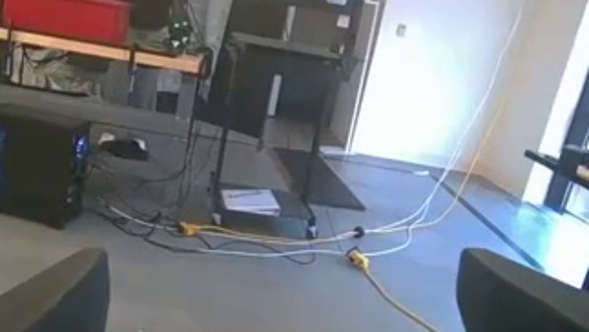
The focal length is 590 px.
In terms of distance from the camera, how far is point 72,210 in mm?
2679

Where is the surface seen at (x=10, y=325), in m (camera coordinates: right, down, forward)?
(-0.038, 0.021, 0.073)

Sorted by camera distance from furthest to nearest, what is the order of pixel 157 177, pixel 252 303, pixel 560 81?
pixel 560 81 > pixel 157 177 > pixel 252 303

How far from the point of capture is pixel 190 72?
2.724 meters

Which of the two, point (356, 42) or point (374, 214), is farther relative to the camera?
point (374, 214)

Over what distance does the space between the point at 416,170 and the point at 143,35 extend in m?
3.116

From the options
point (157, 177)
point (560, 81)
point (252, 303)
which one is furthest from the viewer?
point (560, 81)

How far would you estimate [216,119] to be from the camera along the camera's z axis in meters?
3.240

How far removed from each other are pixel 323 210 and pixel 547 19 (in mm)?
2655

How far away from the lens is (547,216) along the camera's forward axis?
4.900 meters

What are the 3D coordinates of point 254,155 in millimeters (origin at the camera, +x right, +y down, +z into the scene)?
(-325, -76, 4537)

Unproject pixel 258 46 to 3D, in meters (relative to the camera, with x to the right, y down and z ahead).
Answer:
(-0.194, -0.598, 2.968)

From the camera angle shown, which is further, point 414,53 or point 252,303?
point 414,53

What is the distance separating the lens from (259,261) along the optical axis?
2808mm

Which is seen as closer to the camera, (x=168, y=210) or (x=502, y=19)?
(x=168, y=210)

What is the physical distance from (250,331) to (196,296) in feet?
0.971

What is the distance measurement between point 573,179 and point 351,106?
11.648 ft

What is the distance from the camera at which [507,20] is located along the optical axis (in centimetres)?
513.6

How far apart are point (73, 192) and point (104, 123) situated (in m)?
0.368

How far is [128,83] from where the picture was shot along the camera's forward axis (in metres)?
2.743

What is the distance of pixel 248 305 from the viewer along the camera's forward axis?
2.357 m

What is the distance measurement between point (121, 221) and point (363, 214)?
164.1cm

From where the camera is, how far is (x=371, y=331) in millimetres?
2378
